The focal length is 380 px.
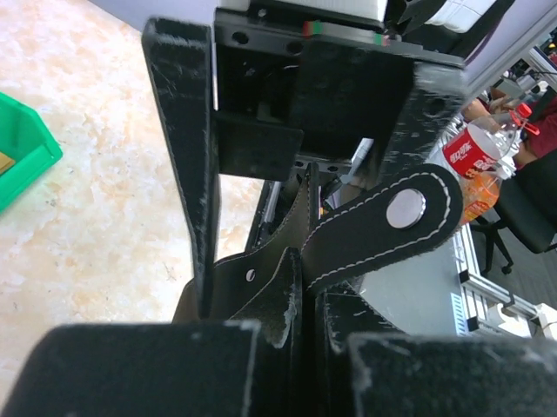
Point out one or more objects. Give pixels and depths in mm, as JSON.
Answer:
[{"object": "green bin", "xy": [18, 130], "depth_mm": 496}]

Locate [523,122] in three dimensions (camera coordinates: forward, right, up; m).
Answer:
(0.741, 0.514, 0.180)

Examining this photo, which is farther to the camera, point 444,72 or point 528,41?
point 528,41

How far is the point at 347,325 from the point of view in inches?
2.98

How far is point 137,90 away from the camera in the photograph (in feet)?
2.289

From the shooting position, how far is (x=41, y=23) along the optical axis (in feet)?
2.220

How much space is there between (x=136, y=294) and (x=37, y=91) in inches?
13.85

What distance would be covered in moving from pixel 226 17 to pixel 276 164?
3.01 inches

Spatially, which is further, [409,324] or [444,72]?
[409,324]

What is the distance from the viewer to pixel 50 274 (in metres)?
0.463

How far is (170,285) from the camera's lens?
525mm

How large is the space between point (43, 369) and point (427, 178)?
0.233 ft

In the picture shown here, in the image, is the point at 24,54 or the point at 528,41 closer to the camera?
the point at 24,54

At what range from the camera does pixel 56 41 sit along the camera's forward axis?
2.195ft

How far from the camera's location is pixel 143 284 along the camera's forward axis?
509 millimetres

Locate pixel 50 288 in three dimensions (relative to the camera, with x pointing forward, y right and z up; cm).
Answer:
(45.4, -26.1, -9.3)

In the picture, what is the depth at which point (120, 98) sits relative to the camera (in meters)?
0.667

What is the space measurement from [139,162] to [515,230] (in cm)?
229.5
